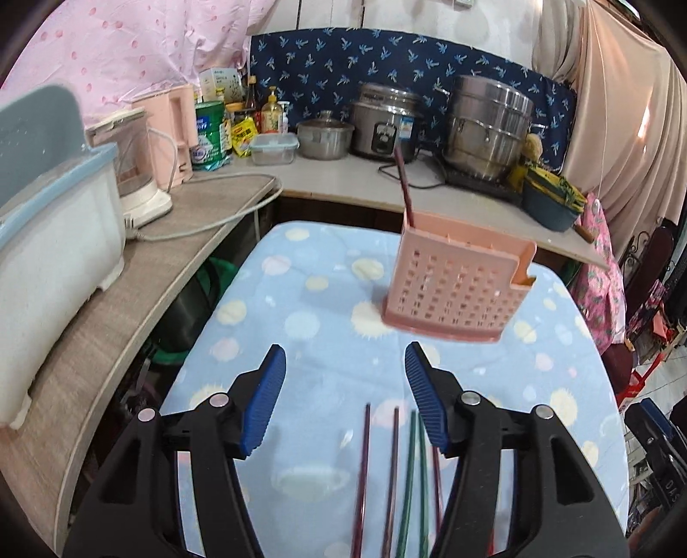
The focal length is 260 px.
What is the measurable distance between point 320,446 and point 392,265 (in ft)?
1.042

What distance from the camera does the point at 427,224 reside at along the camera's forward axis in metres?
0.311

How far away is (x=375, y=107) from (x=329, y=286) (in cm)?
62.3

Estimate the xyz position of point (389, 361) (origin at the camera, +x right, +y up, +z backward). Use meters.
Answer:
(0.056, -0.101, -0.308)

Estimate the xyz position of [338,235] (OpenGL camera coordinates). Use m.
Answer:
(-0.010, 0.085, -0.515)

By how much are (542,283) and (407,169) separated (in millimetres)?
540

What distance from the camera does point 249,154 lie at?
779mm

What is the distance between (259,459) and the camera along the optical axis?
0.204 metres

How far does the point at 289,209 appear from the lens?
0.654 meters

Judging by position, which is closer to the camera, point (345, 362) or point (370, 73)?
point (345, 362)

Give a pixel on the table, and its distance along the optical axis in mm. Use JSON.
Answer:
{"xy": [301, 301], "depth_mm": 373}

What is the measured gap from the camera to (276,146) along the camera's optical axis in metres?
0.658

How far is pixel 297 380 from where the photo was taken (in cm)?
28.0

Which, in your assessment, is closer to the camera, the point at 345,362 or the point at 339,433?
the point at 339,433

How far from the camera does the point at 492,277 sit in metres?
0.268

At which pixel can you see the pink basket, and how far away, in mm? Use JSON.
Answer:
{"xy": [455, 290], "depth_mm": 290}

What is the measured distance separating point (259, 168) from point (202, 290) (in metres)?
0.377

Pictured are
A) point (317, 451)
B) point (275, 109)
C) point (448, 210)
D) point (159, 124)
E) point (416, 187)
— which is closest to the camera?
point (317, 451)

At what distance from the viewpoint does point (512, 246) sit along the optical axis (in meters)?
0.301
